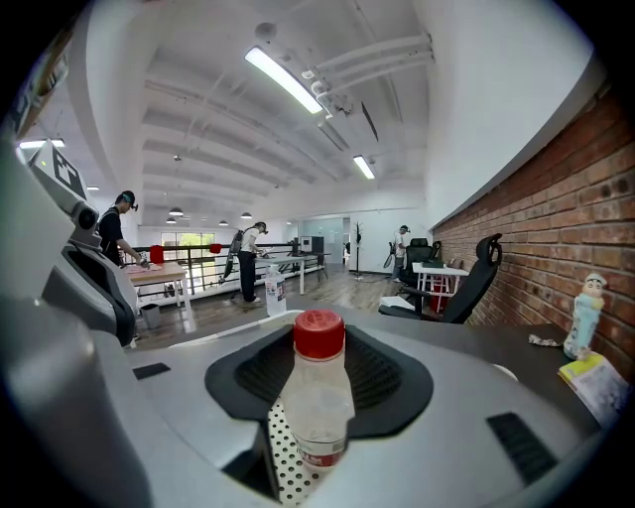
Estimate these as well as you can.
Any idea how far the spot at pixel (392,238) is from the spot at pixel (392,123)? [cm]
317 cm
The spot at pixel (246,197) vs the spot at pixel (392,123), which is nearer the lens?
the spot at pixel (392,123)
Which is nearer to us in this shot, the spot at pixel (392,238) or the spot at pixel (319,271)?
the spot at pixel (392,238)
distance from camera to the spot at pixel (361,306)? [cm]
239 cm
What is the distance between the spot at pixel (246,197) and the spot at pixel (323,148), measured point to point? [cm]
391 cm
